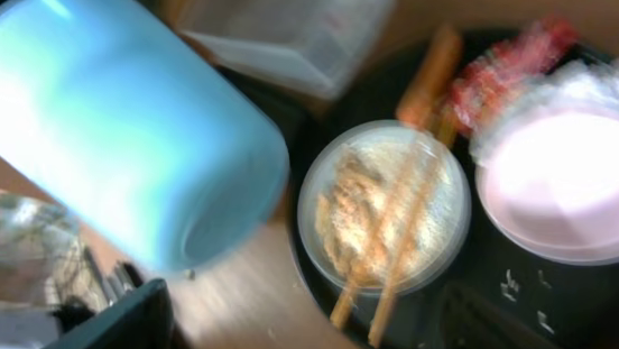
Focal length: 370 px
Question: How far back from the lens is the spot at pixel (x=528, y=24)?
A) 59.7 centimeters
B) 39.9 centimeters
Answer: B) 39.9 centimeters

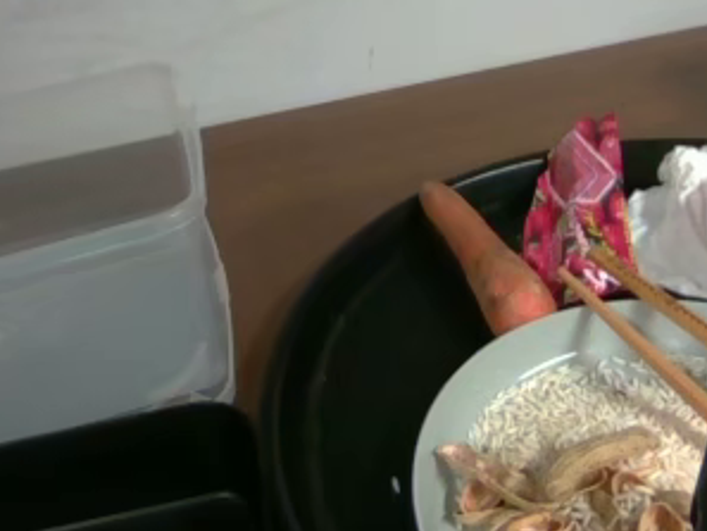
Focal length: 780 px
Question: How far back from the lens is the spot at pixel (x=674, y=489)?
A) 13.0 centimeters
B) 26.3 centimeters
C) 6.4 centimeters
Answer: B) 26.3 centimeters

